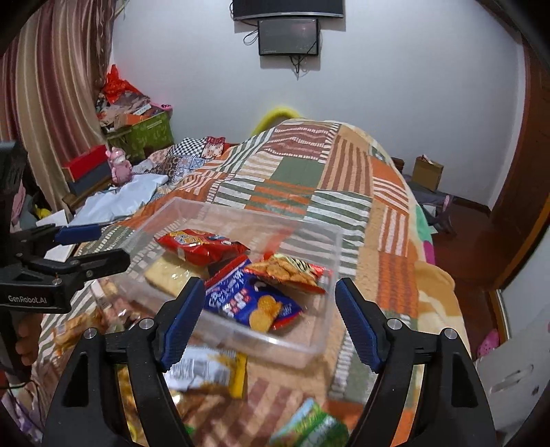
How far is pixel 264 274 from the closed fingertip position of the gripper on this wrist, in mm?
87

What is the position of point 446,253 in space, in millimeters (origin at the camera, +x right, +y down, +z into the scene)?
(1158, 165, 1019)

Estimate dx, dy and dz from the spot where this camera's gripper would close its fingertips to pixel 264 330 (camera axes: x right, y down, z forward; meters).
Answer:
(-0.005, 0.061, 0.056)

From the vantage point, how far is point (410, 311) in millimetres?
220

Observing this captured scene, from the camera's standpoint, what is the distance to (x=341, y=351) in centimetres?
19.2

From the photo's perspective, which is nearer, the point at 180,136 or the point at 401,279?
the point at 401,279

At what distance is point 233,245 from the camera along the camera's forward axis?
26.2 centimetres

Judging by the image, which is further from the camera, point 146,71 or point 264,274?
point 146,71

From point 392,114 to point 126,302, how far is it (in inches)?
66.44

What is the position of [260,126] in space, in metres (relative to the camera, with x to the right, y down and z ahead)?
(-0.065, -0.771, 1.476)

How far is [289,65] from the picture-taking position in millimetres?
1136

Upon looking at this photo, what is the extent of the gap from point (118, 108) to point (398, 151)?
2374 millimetres

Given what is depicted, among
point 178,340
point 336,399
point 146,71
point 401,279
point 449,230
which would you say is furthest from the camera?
point 146,71

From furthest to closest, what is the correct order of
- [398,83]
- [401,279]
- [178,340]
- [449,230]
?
[449,230] → [398,83] → [401,279] → [178,340]

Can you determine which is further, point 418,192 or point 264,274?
point 418,192

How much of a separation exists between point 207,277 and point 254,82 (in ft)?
4.972

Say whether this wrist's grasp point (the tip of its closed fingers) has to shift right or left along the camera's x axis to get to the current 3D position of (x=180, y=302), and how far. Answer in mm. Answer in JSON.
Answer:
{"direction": "left", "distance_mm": 41}

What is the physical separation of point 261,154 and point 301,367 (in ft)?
1.623

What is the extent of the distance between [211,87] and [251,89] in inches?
12.87

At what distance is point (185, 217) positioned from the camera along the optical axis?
1.089 ft

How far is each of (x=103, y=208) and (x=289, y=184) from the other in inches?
29.78

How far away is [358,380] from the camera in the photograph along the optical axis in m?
0.159

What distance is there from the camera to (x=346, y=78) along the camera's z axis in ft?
3.604

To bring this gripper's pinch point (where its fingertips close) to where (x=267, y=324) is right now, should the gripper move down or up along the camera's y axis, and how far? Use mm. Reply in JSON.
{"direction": "down", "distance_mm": 56}

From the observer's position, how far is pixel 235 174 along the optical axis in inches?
19.84

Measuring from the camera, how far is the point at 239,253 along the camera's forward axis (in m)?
0.265

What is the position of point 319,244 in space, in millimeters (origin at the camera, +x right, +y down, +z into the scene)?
(73, 23, 301)
